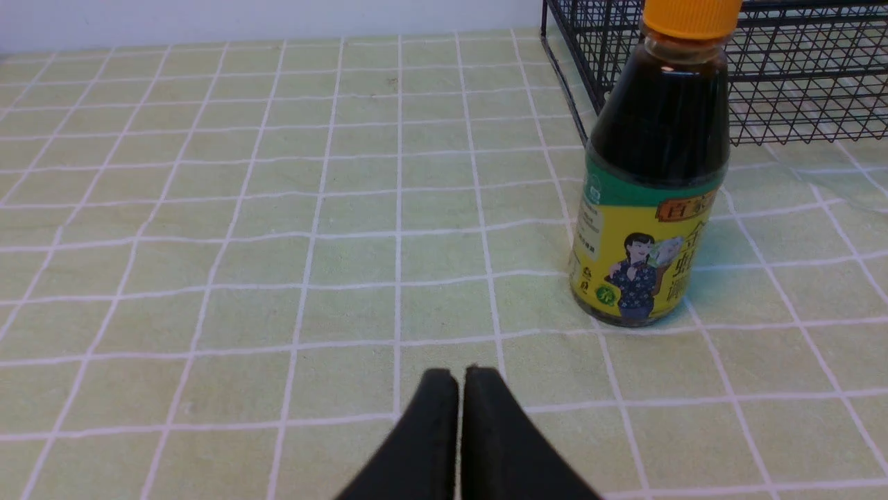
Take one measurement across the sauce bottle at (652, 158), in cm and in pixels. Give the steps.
Real size ≈ 5.3 cm
Edge pixels: (587, 148), (725, 170)
Apparent size = √((725 - 587)² + (170 - 148)²) = 140 px
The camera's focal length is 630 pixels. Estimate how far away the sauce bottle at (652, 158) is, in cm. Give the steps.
Distance from the camera = focal length · real size / apparent size = 630 · 5.3 / 140 = 23.9 cm
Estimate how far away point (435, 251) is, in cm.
34.0
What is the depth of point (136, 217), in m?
0.364
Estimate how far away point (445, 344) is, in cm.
29.3
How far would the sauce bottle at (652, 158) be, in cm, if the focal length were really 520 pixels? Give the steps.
Distance from the camera = focal length · real size / apparent size = 520 · 5.3 / 140 = 19.7 cm
